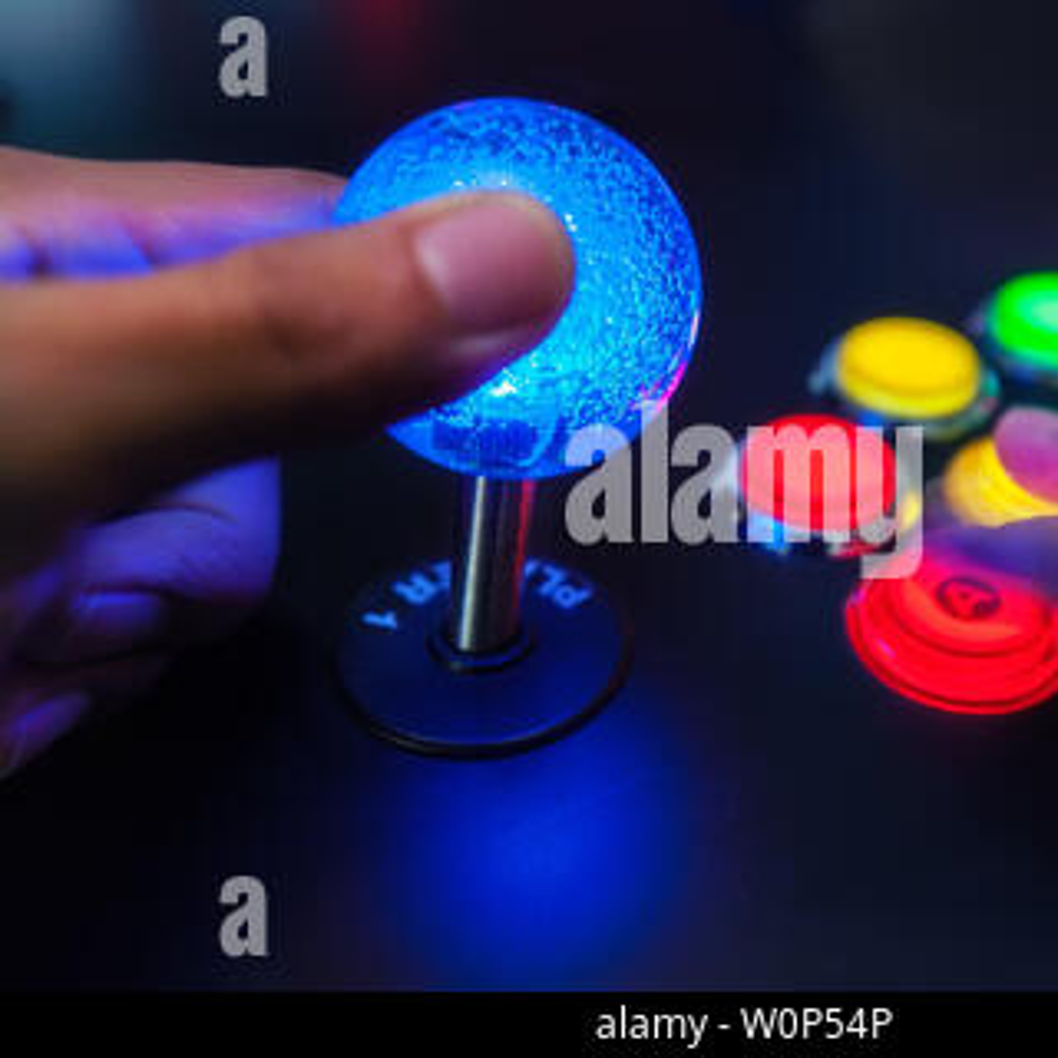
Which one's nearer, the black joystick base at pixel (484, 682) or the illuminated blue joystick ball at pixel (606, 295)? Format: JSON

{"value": "illuminated blue joystick ball"}

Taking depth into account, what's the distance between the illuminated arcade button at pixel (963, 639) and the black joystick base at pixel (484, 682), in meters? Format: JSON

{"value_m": 0.06}

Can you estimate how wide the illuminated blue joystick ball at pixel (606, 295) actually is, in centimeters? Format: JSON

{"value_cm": 4}

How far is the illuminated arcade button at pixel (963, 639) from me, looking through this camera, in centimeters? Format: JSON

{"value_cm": 25}

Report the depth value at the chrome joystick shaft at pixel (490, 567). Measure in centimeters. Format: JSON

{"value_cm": 24}

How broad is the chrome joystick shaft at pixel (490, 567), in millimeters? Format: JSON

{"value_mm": 8}

